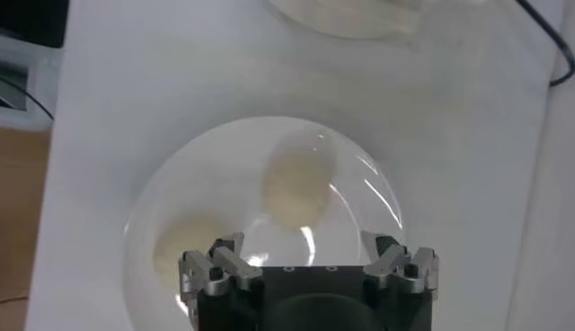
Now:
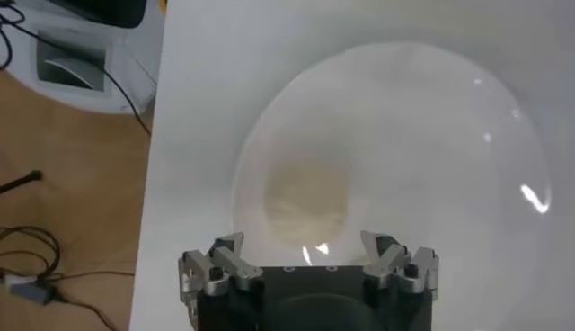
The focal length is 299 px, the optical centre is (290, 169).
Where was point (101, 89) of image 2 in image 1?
[24, 109]
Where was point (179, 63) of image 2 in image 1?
[73, 126]
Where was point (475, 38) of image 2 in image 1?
[348, 109]
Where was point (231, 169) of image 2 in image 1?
[125, 224]
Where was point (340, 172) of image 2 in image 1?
[228, 226]
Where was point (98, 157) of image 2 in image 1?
[23, 175]
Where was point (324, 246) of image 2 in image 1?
hidden
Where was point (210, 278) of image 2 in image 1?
on the gripper
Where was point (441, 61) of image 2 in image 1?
[315, 132]
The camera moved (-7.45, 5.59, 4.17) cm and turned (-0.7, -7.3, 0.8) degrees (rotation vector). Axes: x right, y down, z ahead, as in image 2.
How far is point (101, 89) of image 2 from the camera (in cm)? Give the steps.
Match in image 1: (24, 109)
Lens distortion: small
Without the rotation = (24, 109) rotated by (0.7, 7.3, -0.8) degrees = (84, 114)
Parallax in y = 114 - 89 = 25 px
Pixels from centre = 114 - 169 = -55 px
Depth = (focal length × move down - pixels from centre × move ahead) / parallax = (299 × 5.59 - (-55) × 4.17) / 25 = (1671.41 - (-229.35)) / 25 = 1900.76 / 25 = 76.0 cm
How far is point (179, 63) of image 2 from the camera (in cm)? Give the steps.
Match in image 1: (73, 126)
Lens distortion: small
Without the rotation = (73, 126) rotated by (0.7, 7.3, -0.8) degrees = (126, 128)
Parallax in y = 128 - 63 = 65 px
Pixels from centre = 128 - 169 = -41 px
Depth = (focal length × move down - pixels from centre × move ahead) / parallax = (299 × 5.59 - (-41) × 4.17) / 65 = (1671.41 - (-170.97)) / 65 = 1842.38 / 65 = 28.3 cm
